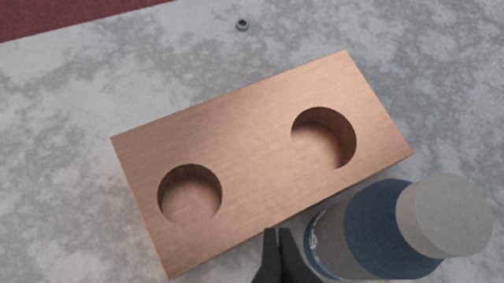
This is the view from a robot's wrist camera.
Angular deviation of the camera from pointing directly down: 23°
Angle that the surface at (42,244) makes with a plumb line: 90°
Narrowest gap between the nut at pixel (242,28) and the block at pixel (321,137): 2.5 inches
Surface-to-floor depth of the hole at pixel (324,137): 0.9 inches
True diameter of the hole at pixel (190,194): 1.4 inches
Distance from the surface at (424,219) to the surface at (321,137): 4.8 inches
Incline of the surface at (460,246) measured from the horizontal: 0°
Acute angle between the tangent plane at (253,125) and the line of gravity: 90°
